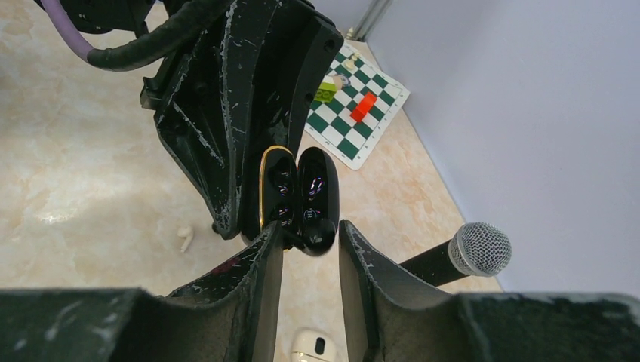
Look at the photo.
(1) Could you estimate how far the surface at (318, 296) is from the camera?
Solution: 434 mm
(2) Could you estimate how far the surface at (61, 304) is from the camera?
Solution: 33 mm
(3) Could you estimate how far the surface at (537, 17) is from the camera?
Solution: 548 mm
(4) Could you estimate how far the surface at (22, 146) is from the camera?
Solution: 363 mm
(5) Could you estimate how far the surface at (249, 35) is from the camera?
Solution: 153 mm
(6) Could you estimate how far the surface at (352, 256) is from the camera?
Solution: 102 mm
